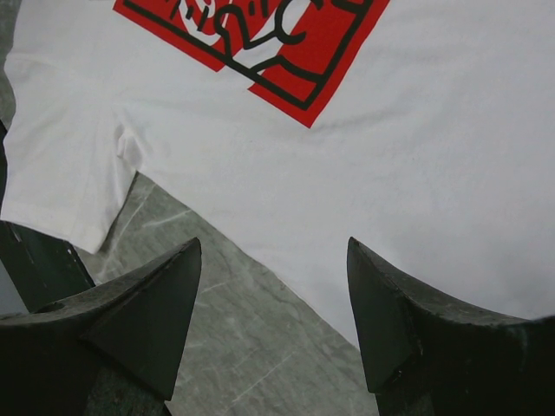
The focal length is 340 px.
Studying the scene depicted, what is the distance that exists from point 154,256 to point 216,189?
10.5 cm

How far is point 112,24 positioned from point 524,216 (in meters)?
0.406

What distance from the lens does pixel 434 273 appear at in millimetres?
240

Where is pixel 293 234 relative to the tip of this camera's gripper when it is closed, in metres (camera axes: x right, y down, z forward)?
(0.013, 0.005, 0.131)

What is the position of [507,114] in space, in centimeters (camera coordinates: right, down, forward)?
(14.4, -5.9, 21.7)

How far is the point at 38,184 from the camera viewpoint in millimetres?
407

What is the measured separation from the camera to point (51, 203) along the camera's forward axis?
15.76 inches

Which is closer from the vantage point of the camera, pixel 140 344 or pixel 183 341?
pixel 140 344

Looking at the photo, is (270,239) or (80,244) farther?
(80,244)

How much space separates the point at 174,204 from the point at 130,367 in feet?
0.855

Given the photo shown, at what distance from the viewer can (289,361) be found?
11.50 inches

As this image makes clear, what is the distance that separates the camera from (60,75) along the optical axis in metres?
0.382

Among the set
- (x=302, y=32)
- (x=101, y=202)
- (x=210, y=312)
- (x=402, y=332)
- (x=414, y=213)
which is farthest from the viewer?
(x=101, y=202)

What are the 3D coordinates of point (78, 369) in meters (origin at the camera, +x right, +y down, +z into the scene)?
(-0.038, 0.030, 0.063)

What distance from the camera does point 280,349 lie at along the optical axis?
294mm

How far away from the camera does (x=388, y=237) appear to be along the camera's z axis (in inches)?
9.90

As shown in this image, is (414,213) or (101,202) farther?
(101,202)

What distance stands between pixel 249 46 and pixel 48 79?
0.868 ft

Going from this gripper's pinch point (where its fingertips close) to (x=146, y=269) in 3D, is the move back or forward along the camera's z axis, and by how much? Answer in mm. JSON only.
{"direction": "back", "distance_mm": 41}

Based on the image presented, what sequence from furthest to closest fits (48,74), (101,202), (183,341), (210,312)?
(48,74), (101,202), (210,312), (183,341)

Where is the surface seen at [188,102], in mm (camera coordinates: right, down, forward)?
(-89, -96, 314)

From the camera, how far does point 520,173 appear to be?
0.216 meters

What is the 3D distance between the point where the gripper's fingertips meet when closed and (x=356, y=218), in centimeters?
12.6

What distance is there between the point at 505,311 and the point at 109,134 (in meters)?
0.383

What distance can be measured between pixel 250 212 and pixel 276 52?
0.135m

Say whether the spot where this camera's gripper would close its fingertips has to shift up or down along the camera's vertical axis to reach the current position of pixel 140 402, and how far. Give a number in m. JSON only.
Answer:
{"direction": "down", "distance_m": 0.034}

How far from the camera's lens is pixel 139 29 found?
1.096 feet
